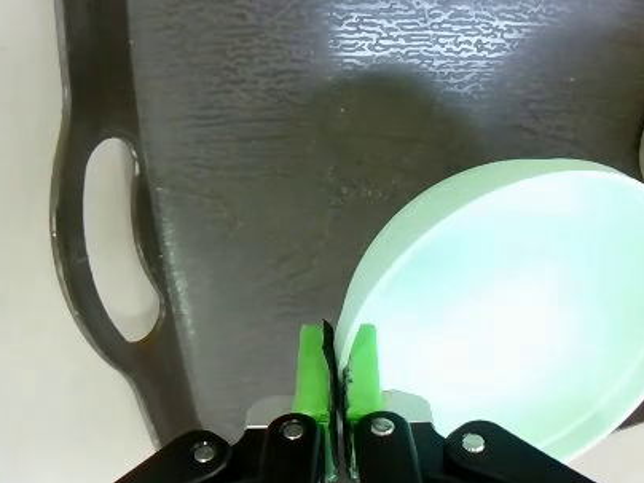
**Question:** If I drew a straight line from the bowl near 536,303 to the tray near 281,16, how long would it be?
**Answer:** Roughly 0.132 m.

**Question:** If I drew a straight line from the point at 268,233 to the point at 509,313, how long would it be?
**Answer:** Roughly 0.101 m.

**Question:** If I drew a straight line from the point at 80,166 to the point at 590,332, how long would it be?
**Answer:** Roughly 0.182 m.

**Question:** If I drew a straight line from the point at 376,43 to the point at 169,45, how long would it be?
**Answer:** Roughly 0.076 m.

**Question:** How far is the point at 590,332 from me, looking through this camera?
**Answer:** Roughly 0.178 m.

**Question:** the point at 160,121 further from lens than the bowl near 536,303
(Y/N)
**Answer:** Y.

